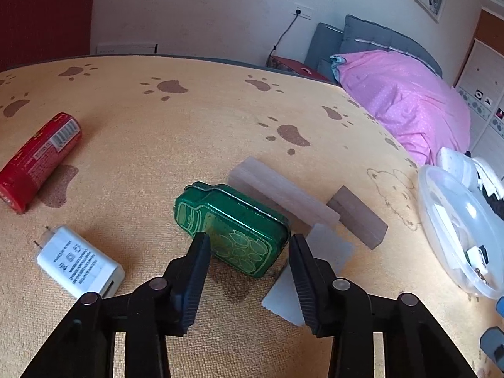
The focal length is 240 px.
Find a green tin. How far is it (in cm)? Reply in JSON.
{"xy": [232, 228], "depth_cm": 11.7}
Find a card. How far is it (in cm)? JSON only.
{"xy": [284, 297], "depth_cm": 12.4}
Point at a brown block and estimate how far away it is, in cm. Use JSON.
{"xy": [357, 222], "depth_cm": 18.3}
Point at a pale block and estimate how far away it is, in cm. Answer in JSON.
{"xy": [282, 195], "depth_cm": 17.8}
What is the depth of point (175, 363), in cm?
8.9
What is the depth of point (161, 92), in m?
0.27
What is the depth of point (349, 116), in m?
0.39
